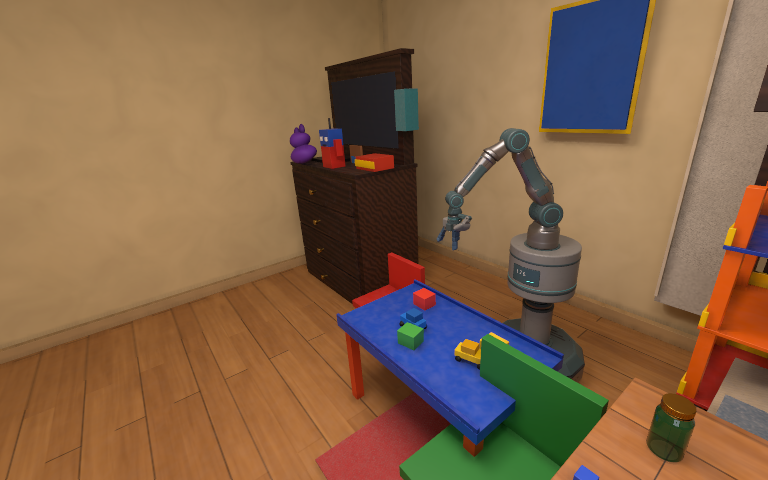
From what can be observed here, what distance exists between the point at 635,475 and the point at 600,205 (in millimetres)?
2074

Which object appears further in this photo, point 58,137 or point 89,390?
point 58,137

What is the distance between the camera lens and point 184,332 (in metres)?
2.658

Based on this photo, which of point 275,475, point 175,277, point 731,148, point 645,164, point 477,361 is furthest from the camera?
point 175,277

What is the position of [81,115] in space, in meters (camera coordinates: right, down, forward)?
(-2.082, -0.857, 2.393)

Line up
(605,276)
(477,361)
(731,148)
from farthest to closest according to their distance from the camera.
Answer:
(605,276) > (731,148) > (477,361)

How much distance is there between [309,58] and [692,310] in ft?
11.373

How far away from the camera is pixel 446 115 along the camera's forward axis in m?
3.248

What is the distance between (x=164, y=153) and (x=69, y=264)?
3.466 feet

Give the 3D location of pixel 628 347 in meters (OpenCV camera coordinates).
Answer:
(1.557, 0.685, 2.215)

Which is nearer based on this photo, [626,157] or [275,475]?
[275,475]

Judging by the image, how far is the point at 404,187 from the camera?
2.618 m

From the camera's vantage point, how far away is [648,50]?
6.466 feet

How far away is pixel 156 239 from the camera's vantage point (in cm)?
285.5

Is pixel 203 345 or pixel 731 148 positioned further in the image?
pixel 203 345

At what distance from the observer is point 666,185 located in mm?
2069

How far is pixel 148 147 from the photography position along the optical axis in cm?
266.6

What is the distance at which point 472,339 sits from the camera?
1571 millimetres

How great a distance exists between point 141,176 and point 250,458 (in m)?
2.221

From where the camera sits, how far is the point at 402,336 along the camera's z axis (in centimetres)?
153.9

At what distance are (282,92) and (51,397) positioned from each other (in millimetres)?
2752

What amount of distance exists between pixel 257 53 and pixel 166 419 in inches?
109.38

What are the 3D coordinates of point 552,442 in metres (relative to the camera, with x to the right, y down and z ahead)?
(0.562, 0.675, 1.160)
